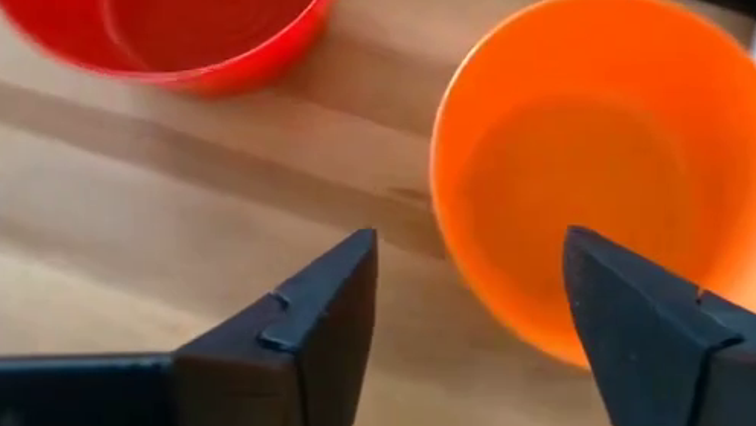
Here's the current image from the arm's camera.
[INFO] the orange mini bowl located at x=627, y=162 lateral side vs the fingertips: right
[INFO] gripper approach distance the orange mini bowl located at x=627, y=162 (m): 0.09
